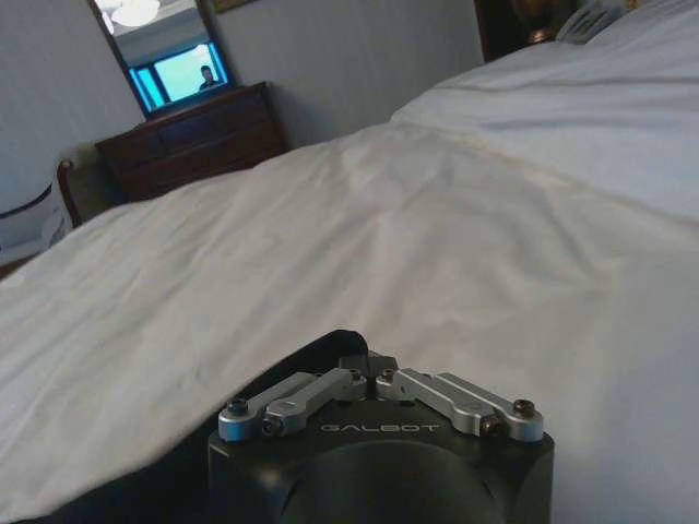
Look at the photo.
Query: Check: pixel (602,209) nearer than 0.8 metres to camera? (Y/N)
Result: Y
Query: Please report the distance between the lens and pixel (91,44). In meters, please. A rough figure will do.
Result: Around 2.8 metres
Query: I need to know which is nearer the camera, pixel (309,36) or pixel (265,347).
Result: Pixel (265,347)
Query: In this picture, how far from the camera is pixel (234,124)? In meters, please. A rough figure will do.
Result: Around 2.6 metres
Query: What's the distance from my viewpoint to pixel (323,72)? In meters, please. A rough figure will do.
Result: Around 3.0 metres
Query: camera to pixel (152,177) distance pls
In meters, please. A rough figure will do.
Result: Around 2.7 metres
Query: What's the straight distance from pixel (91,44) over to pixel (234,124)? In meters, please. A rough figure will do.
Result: Around 1.1 metres
